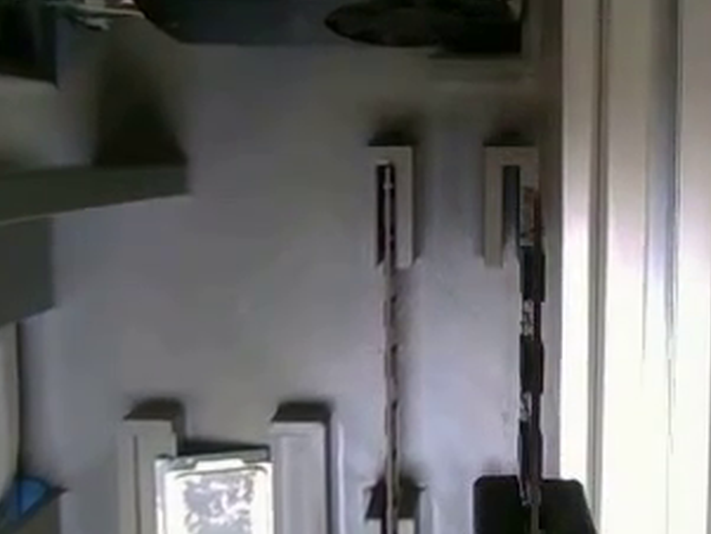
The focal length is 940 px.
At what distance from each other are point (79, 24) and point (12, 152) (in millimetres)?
46

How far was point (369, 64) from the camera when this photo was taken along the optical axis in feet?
0.932

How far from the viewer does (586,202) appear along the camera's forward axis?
0.937 ft

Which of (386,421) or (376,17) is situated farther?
(386,421)

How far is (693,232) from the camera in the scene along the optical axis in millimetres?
284

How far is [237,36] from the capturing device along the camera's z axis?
25.8 cm

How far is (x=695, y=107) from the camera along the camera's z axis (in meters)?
0.278

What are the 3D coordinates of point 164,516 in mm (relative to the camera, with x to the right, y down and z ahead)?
(-58, 77, 302)

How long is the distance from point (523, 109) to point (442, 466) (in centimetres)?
11.5

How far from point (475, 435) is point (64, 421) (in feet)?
0.431

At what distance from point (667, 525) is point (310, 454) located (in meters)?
0.118

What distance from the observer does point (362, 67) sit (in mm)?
284

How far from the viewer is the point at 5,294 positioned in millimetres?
279

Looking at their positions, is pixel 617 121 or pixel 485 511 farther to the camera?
pixel 617 121

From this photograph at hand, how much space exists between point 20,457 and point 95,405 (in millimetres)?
31

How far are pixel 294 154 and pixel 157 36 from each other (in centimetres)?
5.5

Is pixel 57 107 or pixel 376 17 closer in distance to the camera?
pixel 376 17

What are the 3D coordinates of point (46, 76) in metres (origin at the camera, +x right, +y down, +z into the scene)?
(-0.093, -0.058, 0.293)

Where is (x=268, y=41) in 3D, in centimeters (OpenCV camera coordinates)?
(-2.4, -6.4, 26.7)

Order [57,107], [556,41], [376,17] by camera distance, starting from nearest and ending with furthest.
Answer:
[376,17] → [556,41] → [57,107]

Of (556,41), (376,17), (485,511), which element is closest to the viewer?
(485,511)

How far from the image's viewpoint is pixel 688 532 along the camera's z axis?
298 mm

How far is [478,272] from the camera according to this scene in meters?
0.289
